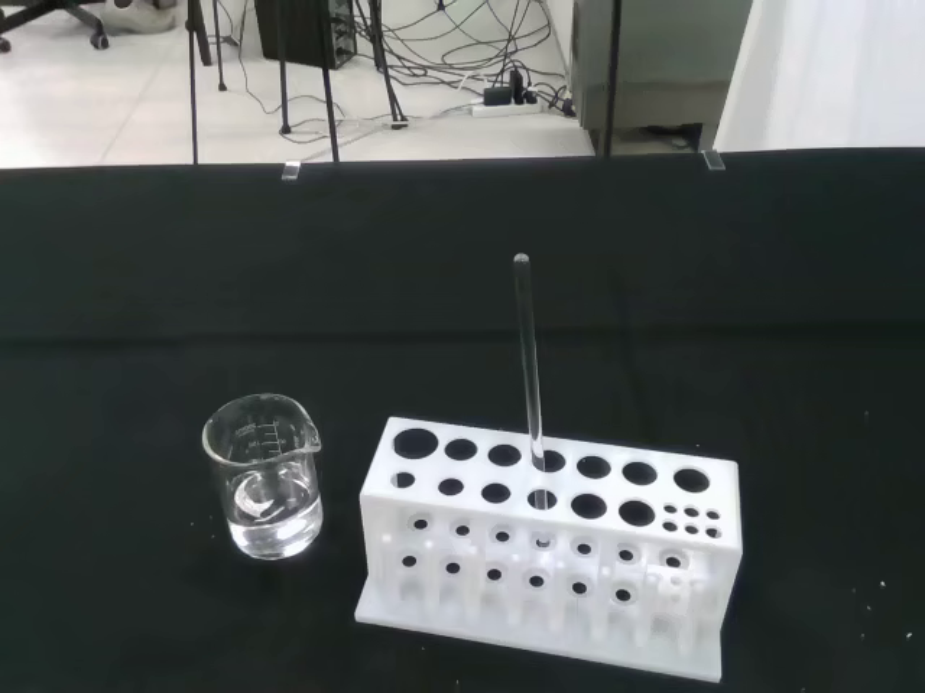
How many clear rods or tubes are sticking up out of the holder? There is one.
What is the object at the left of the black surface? It is a clear beaker with some colourless liquid in it.
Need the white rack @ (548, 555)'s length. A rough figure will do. 0.23 m.
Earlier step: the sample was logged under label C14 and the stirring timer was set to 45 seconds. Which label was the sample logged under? The sample was logged under label C14.
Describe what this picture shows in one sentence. A glass beaker of clear liquid and a white test tube rack with a clear glass rod or tube standing in it sit on a black cloth, with tripod legs and tangled cables on the floor behind.
